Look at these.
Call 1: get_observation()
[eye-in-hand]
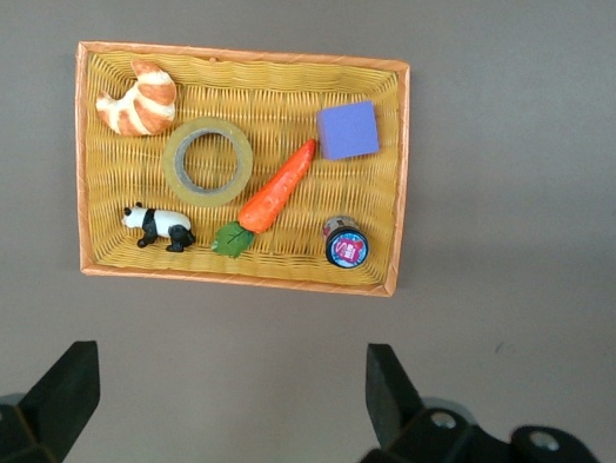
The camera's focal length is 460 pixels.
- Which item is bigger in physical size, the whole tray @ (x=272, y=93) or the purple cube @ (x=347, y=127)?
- the whole tray
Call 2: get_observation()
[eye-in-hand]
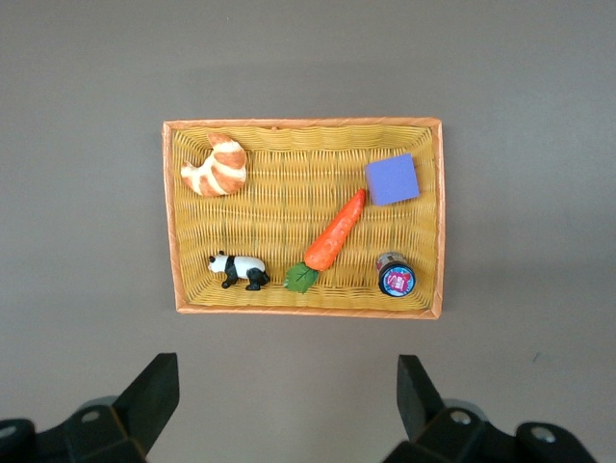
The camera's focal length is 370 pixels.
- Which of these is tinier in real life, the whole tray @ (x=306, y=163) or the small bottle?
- the small bottle
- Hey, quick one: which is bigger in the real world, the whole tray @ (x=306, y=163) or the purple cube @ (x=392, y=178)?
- the whole tray
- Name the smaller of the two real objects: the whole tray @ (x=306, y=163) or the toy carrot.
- the toy carrot
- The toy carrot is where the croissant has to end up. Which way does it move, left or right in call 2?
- right
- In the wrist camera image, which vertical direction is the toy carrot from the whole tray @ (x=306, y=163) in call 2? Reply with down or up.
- down
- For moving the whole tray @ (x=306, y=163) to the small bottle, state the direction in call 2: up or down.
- down
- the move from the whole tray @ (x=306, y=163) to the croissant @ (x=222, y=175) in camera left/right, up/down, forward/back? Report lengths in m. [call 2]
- left 0.124 meters, down 0.025 meters and back 0.036 meters
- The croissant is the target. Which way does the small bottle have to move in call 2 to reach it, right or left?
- left
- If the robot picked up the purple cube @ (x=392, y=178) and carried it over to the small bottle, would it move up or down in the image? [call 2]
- down
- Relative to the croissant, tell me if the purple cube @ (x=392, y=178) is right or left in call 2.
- right
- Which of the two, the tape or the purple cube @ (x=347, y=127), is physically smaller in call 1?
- the purple cube
